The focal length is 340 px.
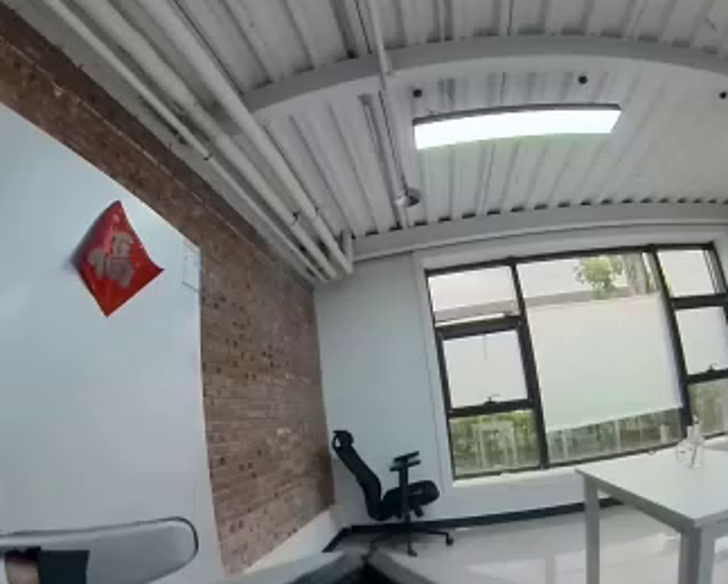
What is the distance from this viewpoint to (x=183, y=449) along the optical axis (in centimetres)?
54.0

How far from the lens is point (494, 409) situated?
3.037 meters

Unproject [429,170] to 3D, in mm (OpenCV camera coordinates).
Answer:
(494, -952, 2651)

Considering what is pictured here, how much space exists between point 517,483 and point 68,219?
328.3 centimetres

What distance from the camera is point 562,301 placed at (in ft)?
10.763

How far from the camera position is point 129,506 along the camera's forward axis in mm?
383

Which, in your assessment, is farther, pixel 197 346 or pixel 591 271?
pixel 591 271

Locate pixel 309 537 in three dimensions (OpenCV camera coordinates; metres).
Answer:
(-0.420, 1.789, 2.048)

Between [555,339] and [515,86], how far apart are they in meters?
2.341

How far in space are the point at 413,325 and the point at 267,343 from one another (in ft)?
4.897

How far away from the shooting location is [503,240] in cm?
328.8

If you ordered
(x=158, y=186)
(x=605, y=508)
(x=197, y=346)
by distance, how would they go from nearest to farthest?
(x=197, y=346) < (x=158, y=186) < (x=605, y=508)

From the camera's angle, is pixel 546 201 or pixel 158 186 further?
pixel 546 201

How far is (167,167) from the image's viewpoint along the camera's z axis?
1.608m

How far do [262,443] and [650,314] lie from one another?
395.0 centimetres

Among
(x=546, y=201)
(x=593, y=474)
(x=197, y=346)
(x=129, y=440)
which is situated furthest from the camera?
(x=546, y=201)

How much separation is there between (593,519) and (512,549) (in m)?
1.180

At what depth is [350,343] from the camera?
326.9 centimetres

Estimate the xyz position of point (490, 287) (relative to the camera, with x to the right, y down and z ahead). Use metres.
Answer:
(1.311, -0.081, 3.478)

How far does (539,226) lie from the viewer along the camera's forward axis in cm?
314.8

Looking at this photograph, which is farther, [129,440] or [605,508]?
[605,508]

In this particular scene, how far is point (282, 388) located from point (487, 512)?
6.957 ft

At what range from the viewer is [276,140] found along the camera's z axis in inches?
86.77
